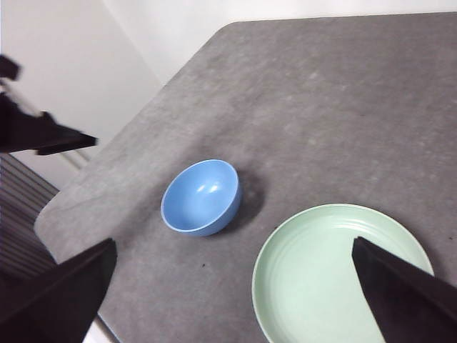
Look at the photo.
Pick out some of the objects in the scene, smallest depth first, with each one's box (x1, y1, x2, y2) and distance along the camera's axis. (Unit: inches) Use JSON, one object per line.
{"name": "light green plate", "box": [252, 204, 433, 343], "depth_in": 15.5}
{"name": "blue bowl", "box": [161, 159, 241, 237], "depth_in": 21.8}

